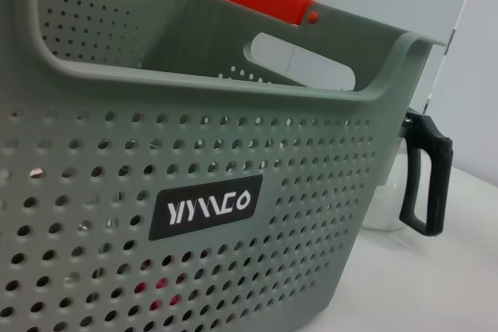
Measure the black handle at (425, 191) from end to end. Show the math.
True size ≈ 10.9 cm
Endpoints: (424, 235), (428, 116)
Size in the image = √((428 − 424)² + (235 − 116)²) = 119 px
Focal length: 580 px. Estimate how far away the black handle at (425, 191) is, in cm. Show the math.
Depth = focal length × true size / size in the image = 580 × 10.9 / 119 = 53.1 cm
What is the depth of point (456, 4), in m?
0.914
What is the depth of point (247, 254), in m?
0.280
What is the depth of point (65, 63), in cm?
17.6
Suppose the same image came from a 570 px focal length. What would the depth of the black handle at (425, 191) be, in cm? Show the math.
Depth = focal length × true size / size in the image = 570 × 10.9 / 119 = 52.2 cm
